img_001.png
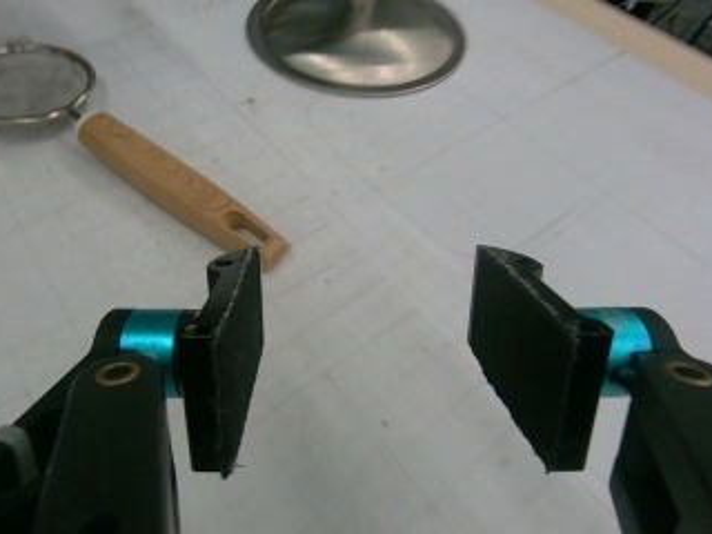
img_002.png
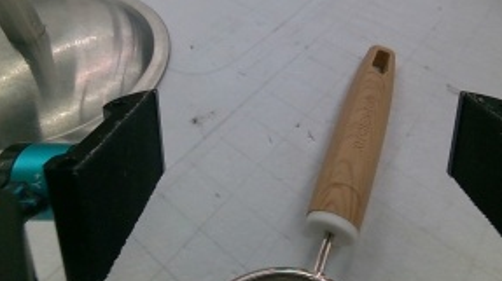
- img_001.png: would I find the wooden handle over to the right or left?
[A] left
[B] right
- A
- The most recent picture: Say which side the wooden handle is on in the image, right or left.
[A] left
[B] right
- B
